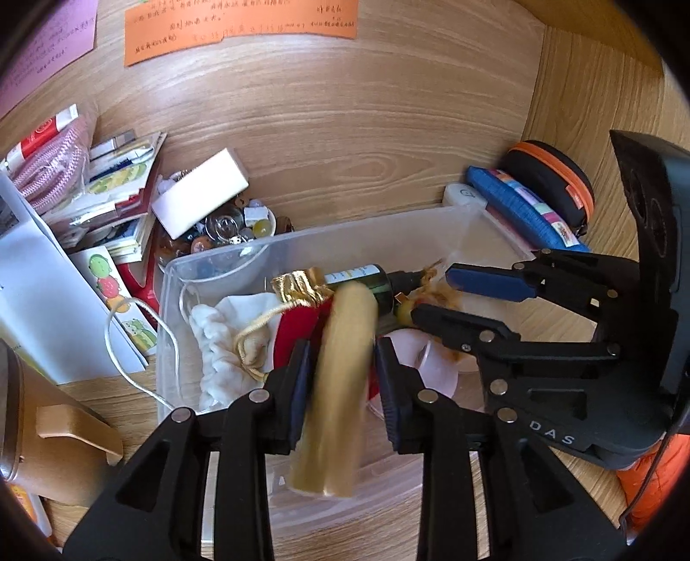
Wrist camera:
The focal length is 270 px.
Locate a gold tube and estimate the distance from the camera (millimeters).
[340, 388], 93 mm

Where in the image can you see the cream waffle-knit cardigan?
The camera can't see the cream waffle-knit cardigan from here.

